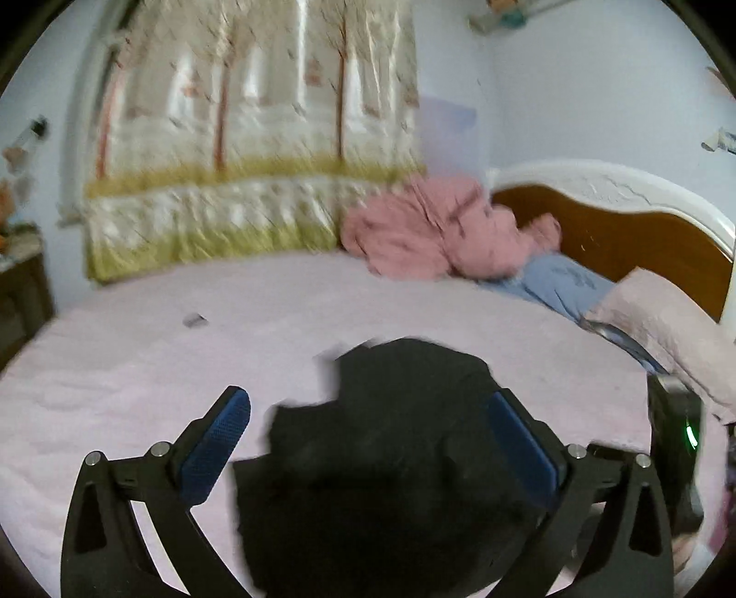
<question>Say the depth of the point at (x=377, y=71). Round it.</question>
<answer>0.98 meters</answer>
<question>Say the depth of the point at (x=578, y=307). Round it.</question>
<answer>0.64 meters</answer>
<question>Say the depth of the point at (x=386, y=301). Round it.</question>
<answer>0.75 meters</answer>
